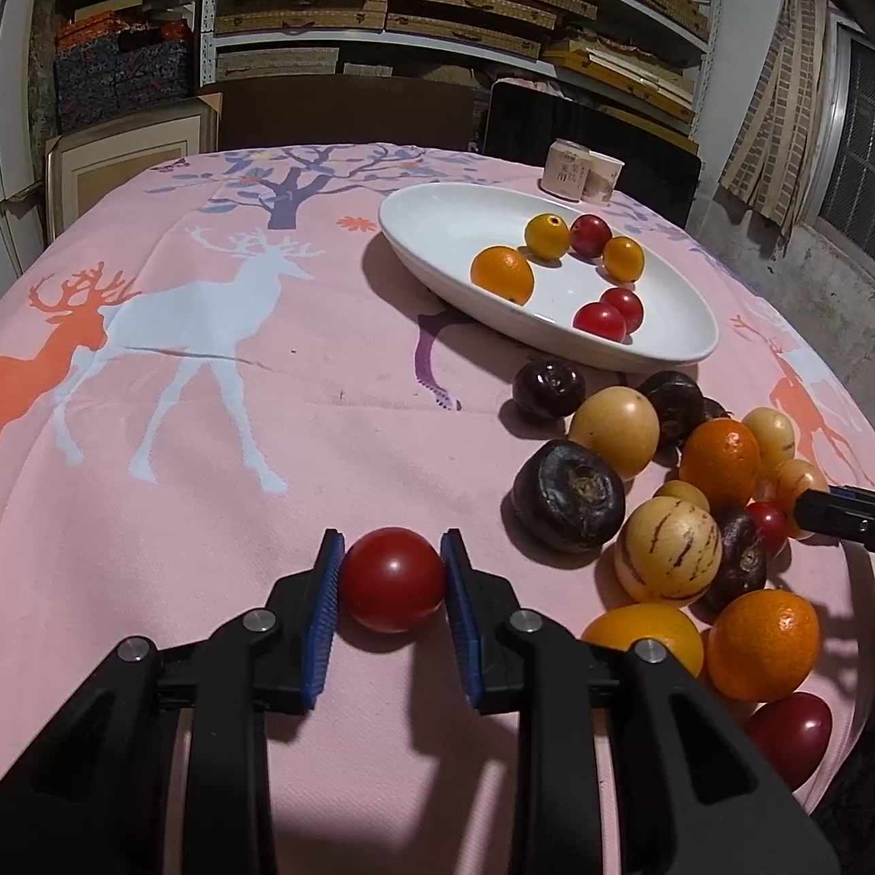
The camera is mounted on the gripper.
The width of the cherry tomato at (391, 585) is 0.03 m.
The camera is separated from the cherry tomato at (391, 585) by 0.10 m.
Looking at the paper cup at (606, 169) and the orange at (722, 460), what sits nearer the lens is the orange.
